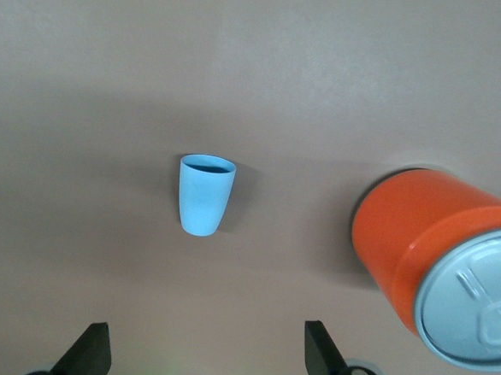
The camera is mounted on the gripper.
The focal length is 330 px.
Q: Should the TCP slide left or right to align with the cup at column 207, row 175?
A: left
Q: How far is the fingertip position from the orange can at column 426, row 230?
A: 28.6 cm
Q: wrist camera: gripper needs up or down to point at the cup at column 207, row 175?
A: up
